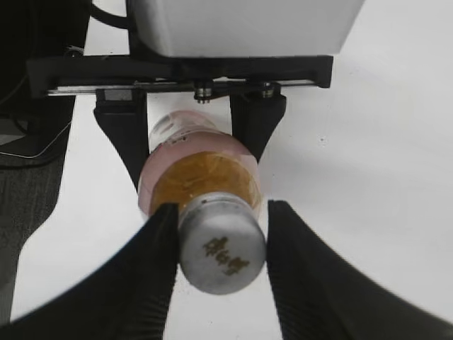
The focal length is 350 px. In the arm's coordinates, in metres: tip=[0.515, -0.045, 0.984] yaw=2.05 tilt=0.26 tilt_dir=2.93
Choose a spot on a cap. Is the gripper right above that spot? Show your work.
Cap: at (222, 241)
Where the gripper would land: (224, 230)
Offset right in the picture ~ -0.003 m
Offset up in the picture ~ 0.003 m
Picture right, in the arm's axes = (cos(yaw), sin(yaw)) = (cos(2.05), sin(2.05)) = (-0.461, 0.887)
Picture up, in the arm's axes = (-sin(yaw), cos(yaw)) = (-0.887, -0.461)
Move = offset right * picture right + offset up * picture up = -0.003 * (-0.461, 0.887) + 0.003 * (-0.887, -0.461) = (-0.001, -0.004) m
New position = tip + move = (0.515, -0.045) + (-0.001, -0.004) = (0.514, -0.049) m
Length of the move = sqrt((-0.001)**2 + (-0.004)**2) = 0.004 m
Lined up (within 0.02 m)? 0.004 < 0.02, so yes
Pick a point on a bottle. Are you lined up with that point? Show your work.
Bottle: at (199, 168)
Where the gripper would land: (224, 230)
Offset right in the picture ~ -0.006 m
Offset up in the picture ~ 0.015 m
Picture right, in the arm's axes = (cos(yaw), sin(yaw)) = (cos(2.05), sin(2.05)) = (-0.461, 0.887)
Picture up, in the arm's axes = (-sin(yaw), cos(yaw)) = (-0.887, -0.461)
Move = offset right * picture right + offset up * picture up = -0.006 * (-0.461, 0.887) + 0.015 * (-0.887, -0.461) = (-0.011, -0.012) m
New position = tip + move = (0.515, -0.045) + (-0.011, -0.012) = (0.504, -0.057) m
Length of the move = sqrt((-0.011)**2 + (-0.012)**2) = 0.016 m
Lined up (within 0.02 m)? 0.016 < 0.02, so yes
